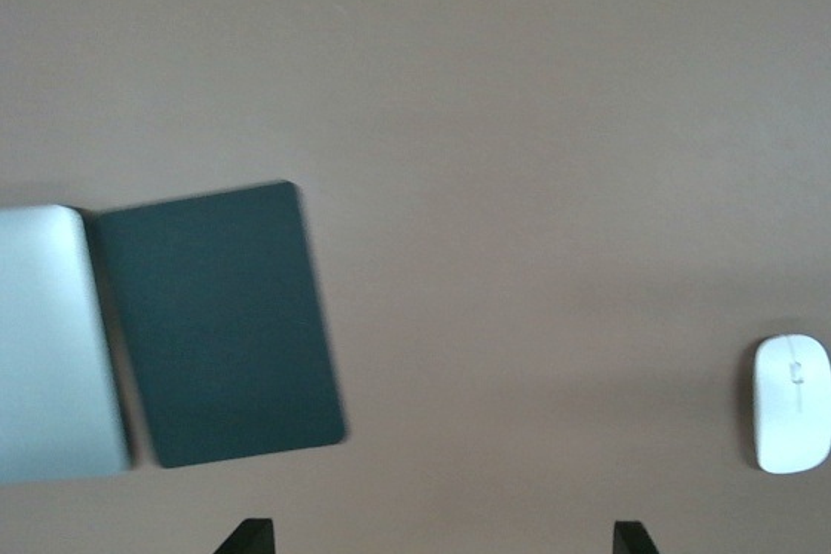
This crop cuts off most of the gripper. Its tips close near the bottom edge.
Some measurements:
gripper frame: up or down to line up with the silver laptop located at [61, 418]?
Move down.
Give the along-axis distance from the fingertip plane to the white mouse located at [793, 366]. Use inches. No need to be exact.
11 in forward.
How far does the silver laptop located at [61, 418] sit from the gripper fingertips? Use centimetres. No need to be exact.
Roughly 43 cm.
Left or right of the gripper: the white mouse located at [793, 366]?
Easy: right.
